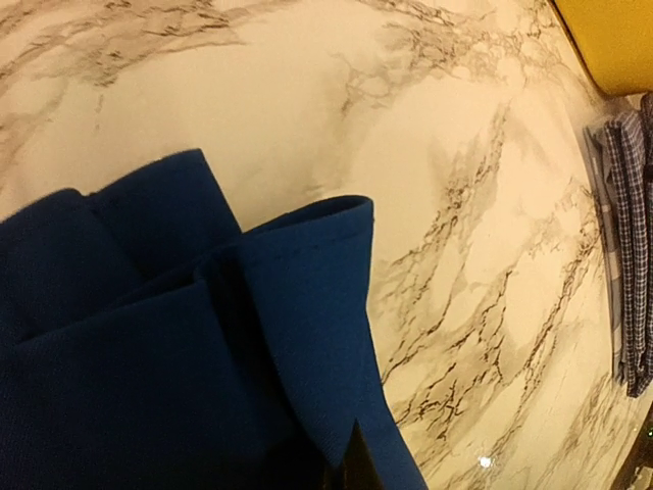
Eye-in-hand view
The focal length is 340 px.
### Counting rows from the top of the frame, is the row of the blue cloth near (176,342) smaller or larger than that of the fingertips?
smaller

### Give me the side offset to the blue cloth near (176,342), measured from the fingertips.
3.9 centimeters left

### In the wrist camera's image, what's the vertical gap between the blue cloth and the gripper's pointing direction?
3.5 centimeters up

